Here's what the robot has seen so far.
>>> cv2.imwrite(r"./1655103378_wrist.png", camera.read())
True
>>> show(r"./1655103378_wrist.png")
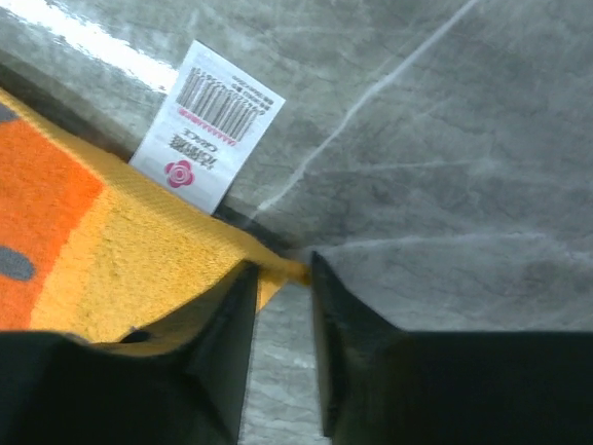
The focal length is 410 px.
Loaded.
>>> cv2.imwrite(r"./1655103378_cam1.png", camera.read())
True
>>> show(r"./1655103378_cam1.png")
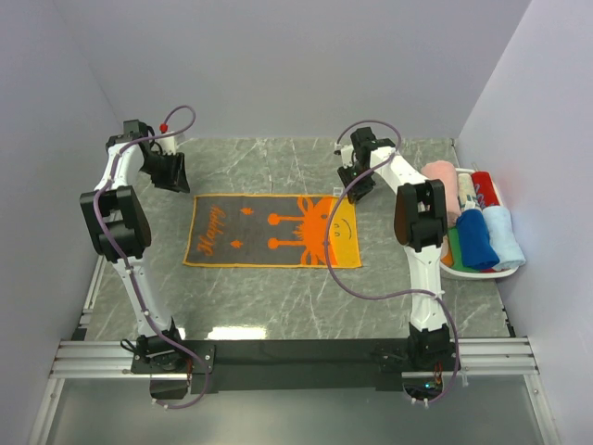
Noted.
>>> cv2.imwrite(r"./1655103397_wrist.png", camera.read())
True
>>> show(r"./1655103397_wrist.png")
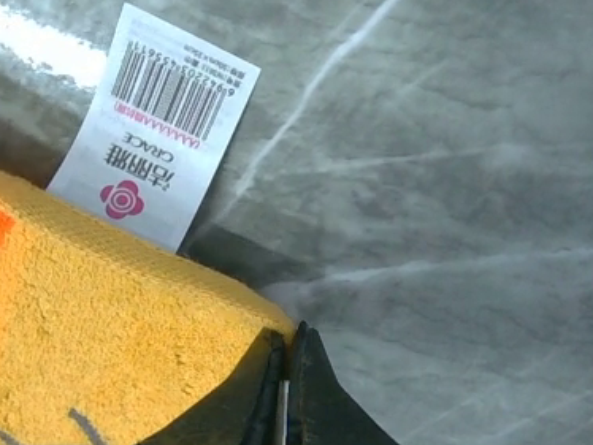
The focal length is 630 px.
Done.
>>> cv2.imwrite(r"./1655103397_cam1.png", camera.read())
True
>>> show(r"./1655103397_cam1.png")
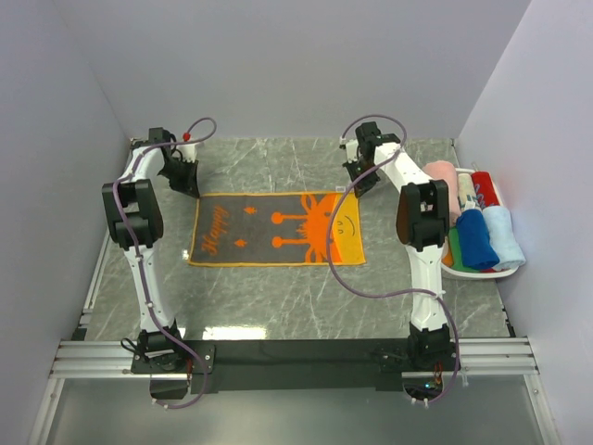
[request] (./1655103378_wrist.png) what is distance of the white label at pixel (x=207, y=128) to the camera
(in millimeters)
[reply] 124 millimetres
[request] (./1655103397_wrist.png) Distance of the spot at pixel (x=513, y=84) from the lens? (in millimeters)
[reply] 129 millimetres
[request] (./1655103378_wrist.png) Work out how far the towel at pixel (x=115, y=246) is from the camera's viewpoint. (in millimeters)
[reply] 154 millimetres
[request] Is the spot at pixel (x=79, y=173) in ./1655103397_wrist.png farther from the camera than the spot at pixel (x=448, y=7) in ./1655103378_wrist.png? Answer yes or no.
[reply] Yes
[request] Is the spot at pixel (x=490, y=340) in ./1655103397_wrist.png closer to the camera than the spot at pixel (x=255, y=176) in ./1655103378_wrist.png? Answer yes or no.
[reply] No
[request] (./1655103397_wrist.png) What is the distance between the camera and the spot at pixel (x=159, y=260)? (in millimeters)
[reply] 144 millimetres
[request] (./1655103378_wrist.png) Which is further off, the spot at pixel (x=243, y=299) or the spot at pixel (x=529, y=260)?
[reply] The spot at pixel (x=529, y=260)
